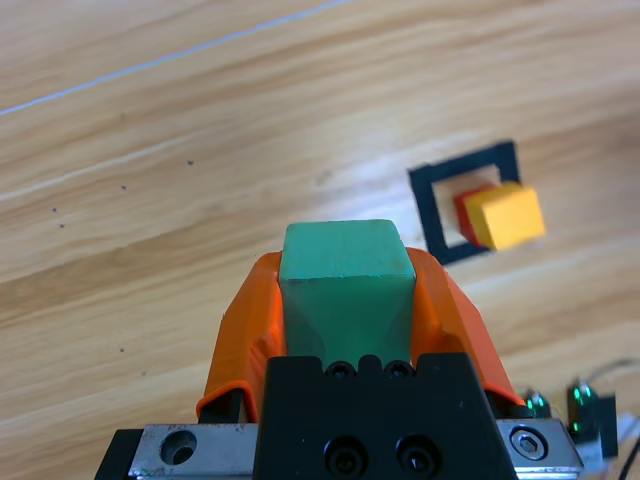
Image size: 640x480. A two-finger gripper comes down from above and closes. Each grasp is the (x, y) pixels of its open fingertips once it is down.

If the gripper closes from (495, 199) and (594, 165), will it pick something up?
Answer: No

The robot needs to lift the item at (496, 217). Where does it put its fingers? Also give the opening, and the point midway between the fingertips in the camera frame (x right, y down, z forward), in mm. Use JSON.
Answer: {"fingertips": [[450, 240], [547, 211]], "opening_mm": 84, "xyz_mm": [150, -14, 328]}

